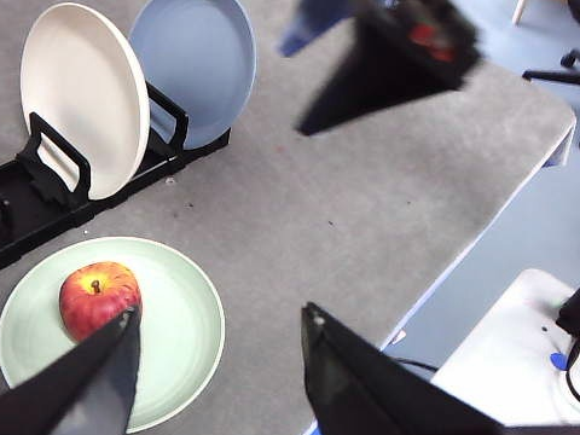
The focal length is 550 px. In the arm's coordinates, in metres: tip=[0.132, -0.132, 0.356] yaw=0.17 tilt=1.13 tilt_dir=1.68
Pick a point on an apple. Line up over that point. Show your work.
Apple: at (98, 290)
Going straight down, the gripper lands: below the image
Error right in the image ≈ -0.074 m
Error up in the image ≈ 0.202 m
Image right, in the arm's axes = (cos(yaw), sin(yaw)) = (cos(0.17), sin(0.17)) = (0.986, 0.169)
Image up, in the arm's axes = (-sin(yaw), cos(yaw)) = (-0.169, 0.986)
Move = error right · image right + error up · image up = -0.074 · (0.986, 0.169) + 0.202 · (-0.169, 0.986) = (-0.107, 0.187) m
Goal = tip + move = (0.132, -0.132) + (-0.107, 0.187) = (0.025, 0.055) m
Distance to move = √((-0.107)² + 0.187²) = 0.215 m
Lined up before moving (within 0.02 m)? 0.215 ≥ 0.02, so no
